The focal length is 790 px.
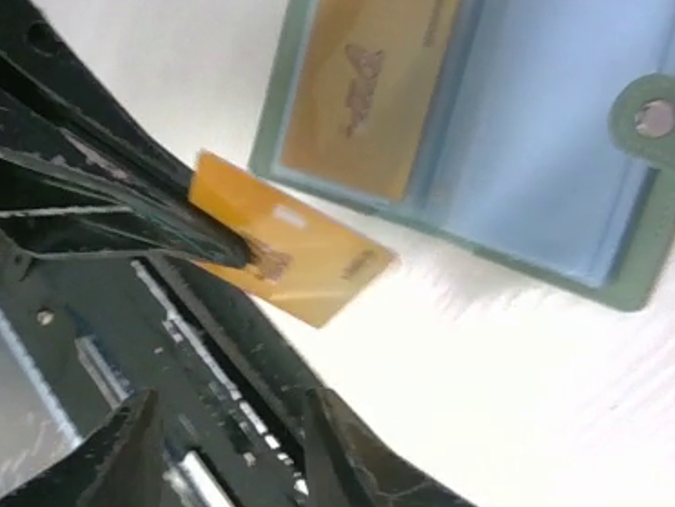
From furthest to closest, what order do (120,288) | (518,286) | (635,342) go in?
(120,288)
(518,286)
(635,342)

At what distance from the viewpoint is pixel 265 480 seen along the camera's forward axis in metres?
0.358

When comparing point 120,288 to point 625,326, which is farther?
point 120,288

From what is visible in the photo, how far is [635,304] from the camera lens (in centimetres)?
25.8

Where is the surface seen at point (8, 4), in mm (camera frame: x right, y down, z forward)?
(-86, -65, 199)

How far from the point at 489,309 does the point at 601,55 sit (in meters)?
0.091

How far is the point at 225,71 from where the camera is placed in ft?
1.178

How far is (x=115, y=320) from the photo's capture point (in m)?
0.416

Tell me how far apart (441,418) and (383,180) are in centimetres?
9.3

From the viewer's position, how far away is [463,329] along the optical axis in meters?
0.296

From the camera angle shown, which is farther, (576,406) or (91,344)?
(91,344)

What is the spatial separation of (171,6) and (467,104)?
0.561ft

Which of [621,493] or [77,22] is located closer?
[621,493]

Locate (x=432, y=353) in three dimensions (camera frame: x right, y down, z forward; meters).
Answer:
(0.035, 0.038, 0.304)

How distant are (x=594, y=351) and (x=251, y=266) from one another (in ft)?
0.391

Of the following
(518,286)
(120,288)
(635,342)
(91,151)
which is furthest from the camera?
(120,288)

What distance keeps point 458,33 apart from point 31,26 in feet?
0.474

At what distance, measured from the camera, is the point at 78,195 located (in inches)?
8.79

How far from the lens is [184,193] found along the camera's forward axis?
0.216 m

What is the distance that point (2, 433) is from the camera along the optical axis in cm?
49.6

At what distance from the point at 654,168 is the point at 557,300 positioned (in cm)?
5.3

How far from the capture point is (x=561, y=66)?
0.856ft

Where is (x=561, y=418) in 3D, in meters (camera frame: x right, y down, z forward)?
(0.075, 0.057, 0.275)
